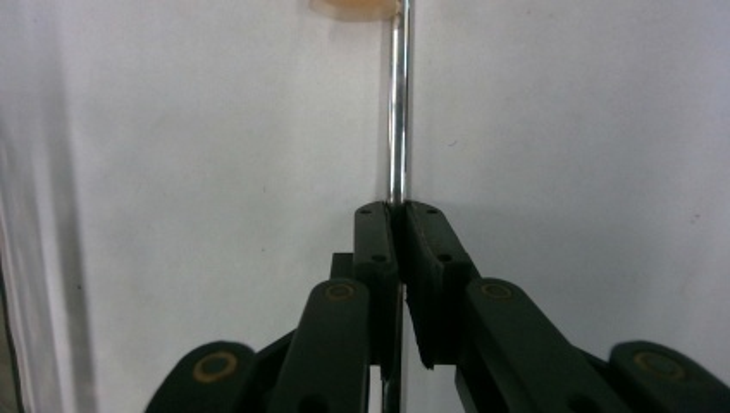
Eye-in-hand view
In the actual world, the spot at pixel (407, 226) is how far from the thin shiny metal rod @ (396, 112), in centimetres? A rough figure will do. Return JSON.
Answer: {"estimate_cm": 3}
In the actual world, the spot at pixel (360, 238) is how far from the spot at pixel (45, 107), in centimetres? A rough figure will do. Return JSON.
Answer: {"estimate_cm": 10}
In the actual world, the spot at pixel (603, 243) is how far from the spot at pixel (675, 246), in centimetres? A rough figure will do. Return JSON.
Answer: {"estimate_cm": 2}
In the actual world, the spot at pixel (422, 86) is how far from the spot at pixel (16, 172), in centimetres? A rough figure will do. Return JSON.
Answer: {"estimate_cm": 12}
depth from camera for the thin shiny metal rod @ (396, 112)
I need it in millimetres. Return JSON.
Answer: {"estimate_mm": 100}
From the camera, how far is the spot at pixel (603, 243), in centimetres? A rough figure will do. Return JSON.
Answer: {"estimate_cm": 10}
